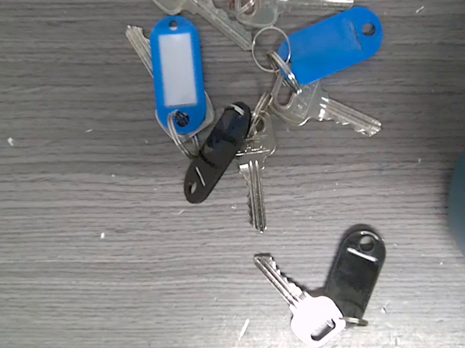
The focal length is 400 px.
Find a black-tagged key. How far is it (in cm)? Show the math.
Location: (226, 139)
Edge pixels: (188, 201), (248, 106)
Apparent size = √((248 - 188)² + (201 - 106)²) = 112 px
Real size ≈ 4.8 cm
Depth = focal length × real size / apparent size = 400 × 4.8 / 112 = 17.1 cm
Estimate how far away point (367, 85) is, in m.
0.183
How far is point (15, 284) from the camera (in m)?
0.193
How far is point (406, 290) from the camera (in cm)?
19.5
